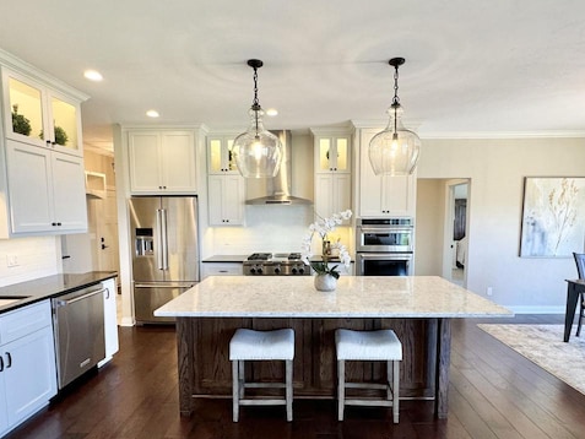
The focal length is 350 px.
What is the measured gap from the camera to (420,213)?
718 cm

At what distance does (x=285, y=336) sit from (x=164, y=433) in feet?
3.54

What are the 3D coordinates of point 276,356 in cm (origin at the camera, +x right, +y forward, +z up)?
(-11, 235, -96)

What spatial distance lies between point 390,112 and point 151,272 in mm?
3685

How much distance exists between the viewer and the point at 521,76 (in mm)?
3195

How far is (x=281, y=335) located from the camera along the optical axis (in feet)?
8.41

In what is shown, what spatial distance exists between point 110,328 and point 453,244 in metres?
6.29

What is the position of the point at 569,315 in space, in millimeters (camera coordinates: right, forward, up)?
(3310, 3981, -1157)

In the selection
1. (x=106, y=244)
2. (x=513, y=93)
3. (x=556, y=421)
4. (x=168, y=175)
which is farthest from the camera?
(x=106, y=244)

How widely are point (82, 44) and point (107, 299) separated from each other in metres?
2.28

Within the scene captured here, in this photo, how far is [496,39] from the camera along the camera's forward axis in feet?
8.27

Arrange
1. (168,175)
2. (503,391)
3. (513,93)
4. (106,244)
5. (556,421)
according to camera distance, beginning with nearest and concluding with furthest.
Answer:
(556,421)
(503,391)
(513,93)
(168,175)
(106,244)

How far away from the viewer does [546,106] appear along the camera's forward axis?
4.05 meters

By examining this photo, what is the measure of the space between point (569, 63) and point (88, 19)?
11.9 feet

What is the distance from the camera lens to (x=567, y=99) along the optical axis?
3.82 metres

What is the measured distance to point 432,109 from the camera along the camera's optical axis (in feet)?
13.8

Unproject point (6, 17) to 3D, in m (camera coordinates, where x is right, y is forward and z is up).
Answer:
(-1.81, 2.37, 1.27)

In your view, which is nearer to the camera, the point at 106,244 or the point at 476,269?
the point at 476,269

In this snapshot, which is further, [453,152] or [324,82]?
[453,152]

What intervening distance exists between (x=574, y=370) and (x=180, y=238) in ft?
15.5

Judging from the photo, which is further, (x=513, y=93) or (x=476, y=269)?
(x=476, y=269)

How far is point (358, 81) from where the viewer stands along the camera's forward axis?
3309mm

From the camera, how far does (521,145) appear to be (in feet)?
17.5
